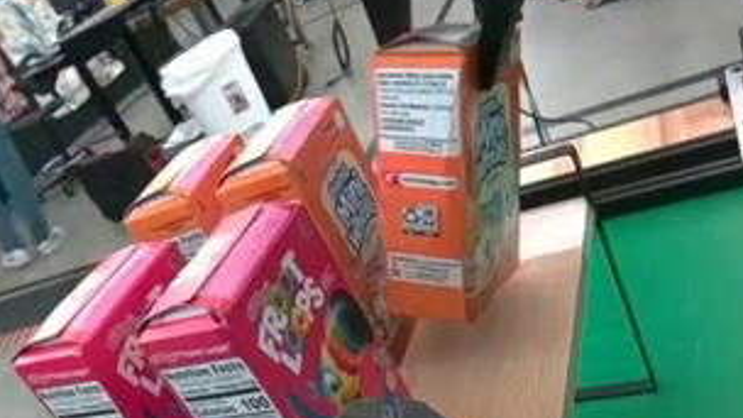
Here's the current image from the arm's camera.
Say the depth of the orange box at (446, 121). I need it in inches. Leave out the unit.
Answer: 12.5
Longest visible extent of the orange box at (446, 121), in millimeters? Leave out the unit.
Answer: 125
